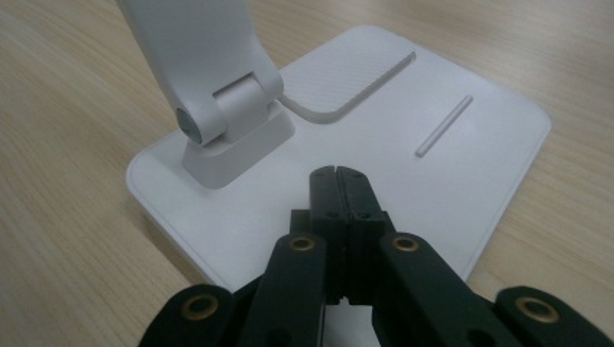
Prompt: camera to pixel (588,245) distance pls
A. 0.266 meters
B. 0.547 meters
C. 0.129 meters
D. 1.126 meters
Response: C. 0.129 meters

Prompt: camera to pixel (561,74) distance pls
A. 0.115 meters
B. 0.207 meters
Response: B. 0.207 meters

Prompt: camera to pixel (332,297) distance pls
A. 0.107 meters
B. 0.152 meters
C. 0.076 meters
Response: C. 0.076 meters

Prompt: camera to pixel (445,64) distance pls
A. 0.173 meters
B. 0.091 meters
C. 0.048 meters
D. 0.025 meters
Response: A. 0.173 meters

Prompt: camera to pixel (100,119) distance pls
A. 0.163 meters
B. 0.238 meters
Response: A. 0.163 meters

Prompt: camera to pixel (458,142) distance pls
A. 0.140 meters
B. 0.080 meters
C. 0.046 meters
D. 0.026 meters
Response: A. 0.140 meters

